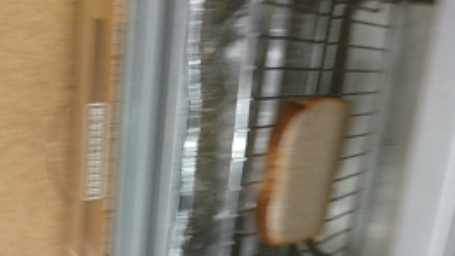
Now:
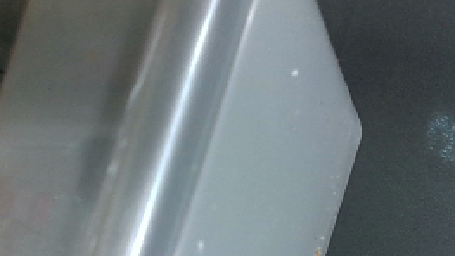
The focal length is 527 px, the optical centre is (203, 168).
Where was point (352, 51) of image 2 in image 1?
out of view
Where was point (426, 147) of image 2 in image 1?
out of view
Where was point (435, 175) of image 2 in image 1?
out of view
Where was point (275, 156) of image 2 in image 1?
out of view
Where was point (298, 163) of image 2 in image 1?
out of view
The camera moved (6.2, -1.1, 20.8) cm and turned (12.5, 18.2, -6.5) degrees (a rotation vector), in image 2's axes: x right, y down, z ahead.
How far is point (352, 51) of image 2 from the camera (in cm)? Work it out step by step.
In image 1: out of view, so can't triangulate
Estimated depth: about 40.7 cm
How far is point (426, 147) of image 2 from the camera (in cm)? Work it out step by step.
In image 1: out of view, so can't triangulate
Estimated depth: about 37.3 cm
